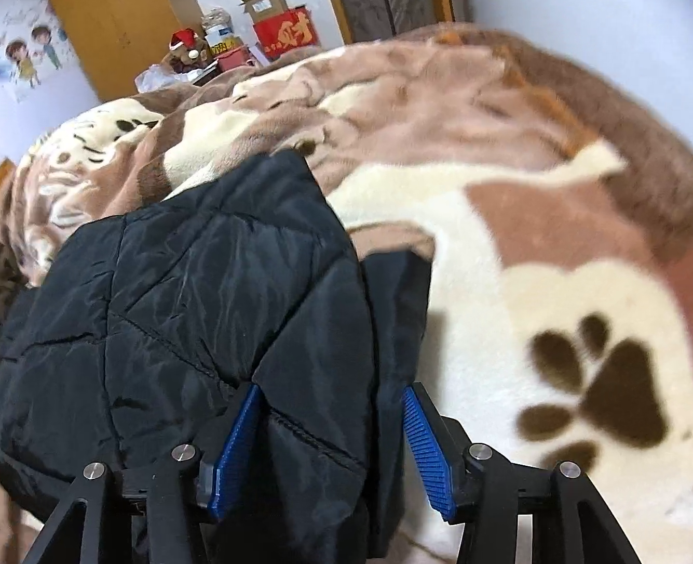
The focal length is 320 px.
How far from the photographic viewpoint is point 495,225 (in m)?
0.24

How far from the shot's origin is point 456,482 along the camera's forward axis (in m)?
0.06

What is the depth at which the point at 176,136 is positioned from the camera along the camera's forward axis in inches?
18.67

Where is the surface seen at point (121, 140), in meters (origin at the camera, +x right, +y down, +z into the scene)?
(-0.446, -0.300, 0.479)

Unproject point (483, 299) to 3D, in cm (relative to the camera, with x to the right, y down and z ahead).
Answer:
(9.5, 1.1, 20.8)

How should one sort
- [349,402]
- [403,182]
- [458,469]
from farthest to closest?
[403,182], [349,402], [458,469]

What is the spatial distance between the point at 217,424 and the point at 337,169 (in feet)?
1.05

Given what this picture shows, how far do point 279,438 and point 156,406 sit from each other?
0.07 metres

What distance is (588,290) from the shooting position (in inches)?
7.25

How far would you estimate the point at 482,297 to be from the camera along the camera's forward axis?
0.687 ft

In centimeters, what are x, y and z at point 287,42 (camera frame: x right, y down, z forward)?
(-39.4, -176.5, 182.6)

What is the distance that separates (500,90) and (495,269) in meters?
0.36

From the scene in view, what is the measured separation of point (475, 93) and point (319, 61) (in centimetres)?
28.7

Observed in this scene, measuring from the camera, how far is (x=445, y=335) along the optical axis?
0.665 feet

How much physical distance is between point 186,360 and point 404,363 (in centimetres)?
10.1

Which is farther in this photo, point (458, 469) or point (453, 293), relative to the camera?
point (453, 293)

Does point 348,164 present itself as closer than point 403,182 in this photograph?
No

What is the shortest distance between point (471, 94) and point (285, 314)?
462 millimetres

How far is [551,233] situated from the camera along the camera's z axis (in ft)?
0.72

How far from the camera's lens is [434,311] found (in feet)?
0.70

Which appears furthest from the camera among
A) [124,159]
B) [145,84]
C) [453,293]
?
[145,84]

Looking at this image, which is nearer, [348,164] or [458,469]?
[458,469]

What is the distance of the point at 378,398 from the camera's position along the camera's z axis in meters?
0.12
